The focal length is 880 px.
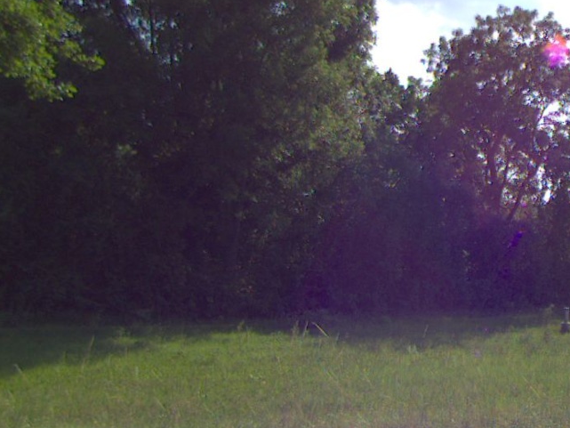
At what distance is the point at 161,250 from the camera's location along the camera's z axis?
32.7m

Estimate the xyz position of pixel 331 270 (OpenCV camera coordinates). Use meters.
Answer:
(1.95, 2.22, 36.83)

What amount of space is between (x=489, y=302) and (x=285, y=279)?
34.2 ft

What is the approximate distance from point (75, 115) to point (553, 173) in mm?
22683

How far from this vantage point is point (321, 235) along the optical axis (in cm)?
3634

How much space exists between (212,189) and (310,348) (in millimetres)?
15554

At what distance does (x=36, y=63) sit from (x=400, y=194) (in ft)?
102

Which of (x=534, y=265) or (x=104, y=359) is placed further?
(x=534, y=265)

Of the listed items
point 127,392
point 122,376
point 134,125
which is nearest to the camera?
point 127,392

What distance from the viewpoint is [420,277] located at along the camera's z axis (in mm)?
39145

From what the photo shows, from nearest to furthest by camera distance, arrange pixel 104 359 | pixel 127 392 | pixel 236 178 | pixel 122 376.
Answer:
pixel 127 392 < pixel 122 376 < pixel 104 359 < pixel 236 178

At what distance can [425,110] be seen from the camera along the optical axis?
55136mm

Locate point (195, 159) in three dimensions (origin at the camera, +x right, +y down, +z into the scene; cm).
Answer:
(-293, -176, 3227)

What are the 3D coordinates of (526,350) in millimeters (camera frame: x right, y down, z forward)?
(6444, 3493, 22802)

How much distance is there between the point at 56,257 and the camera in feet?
105

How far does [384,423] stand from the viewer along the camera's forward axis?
942 cm

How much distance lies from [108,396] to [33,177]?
16806 millimetres

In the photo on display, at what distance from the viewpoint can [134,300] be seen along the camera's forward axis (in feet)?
103

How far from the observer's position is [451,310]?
1339 inches

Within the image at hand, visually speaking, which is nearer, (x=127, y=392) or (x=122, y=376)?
(x=127, y=392)

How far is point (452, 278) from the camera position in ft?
131

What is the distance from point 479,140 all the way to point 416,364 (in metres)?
25.2

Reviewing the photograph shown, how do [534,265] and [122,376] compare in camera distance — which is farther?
[534,265]
